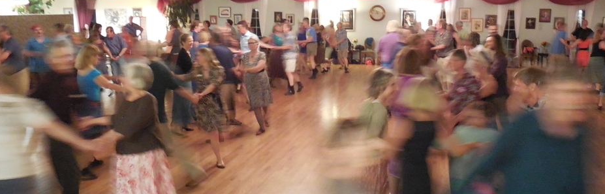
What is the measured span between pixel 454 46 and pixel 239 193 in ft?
22.3

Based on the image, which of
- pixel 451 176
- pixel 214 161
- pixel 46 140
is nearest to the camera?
pixel 451 176

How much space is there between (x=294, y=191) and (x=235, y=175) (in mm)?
704

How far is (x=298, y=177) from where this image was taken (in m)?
4.73

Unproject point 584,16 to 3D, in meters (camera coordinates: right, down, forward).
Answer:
(7.59, -2.16, 13.78)

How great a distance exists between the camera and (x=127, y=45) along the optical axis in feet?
31.6

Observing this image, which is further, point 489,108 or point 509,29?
point 509,29

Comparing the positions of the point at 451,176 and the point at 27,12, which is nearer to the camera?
the point at 451,176

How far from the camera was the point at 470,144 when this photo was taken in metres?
2.78

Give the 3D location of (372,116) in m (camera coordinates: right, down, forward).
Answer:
(0.42, 0.12, 3.08)

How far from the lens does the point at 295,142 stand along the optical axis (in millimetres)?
5948

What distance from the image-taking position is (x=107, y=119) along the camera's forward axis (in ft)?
11.8

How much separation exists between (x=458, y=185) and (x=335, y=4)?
1309cm

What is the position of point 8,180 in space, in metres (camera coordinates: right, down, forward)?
(-1.44, 0.41, 2.65)

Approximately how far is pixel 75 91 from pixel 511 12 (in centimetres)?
1305

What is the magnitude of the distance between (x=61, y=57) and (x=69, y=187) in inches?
33.6

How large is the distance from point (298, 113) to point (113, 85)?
394 centimetres

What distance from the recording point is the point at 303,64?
1173cm

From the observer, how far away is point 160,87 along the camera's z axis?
4801 mm

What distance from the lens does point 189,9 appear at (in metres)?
14.7

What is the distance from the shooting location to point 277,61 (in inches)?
356

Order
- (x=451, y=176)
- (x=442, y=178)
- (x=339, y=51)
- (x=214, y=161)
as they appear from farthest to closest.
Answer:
(x=339, y=51) > (x=214, y=161) > (x=442, y=178) > (x=451, y=176)

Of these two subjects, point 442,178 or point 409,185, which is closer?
point 409,185
